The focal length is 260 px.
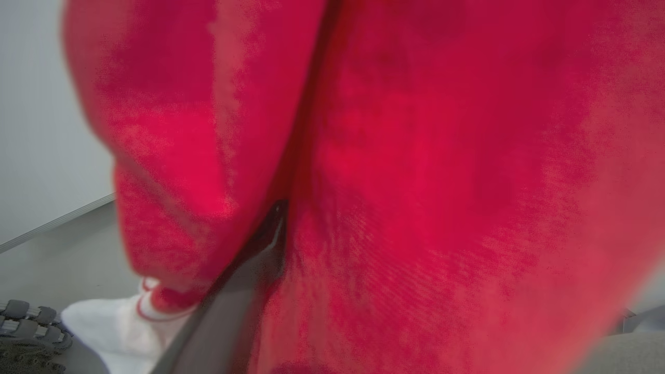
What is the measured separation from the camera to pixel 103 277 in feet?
1.582
